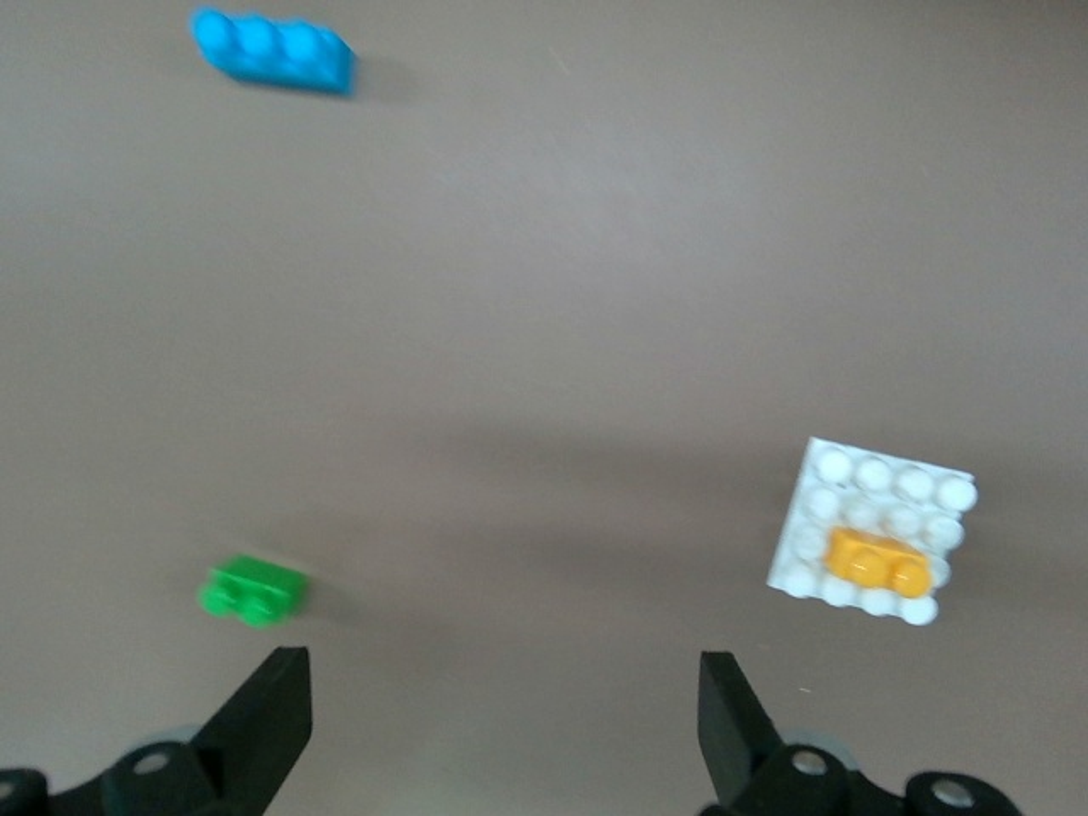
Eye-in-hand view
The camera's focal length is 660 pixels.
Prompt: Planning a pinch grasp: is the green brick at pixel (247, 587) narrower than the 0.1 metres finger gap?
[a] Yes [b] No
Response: a

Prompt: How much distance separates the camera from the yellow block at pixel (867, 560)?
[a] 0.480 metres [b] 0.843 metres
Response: a

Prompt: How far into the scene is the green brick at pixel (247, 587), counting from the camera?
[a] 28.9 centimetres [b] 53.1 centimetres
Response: b

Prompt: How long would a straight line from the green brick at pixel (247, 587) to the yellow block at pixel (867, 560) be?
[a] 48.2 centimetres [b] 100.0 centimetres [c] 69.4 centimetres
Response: a

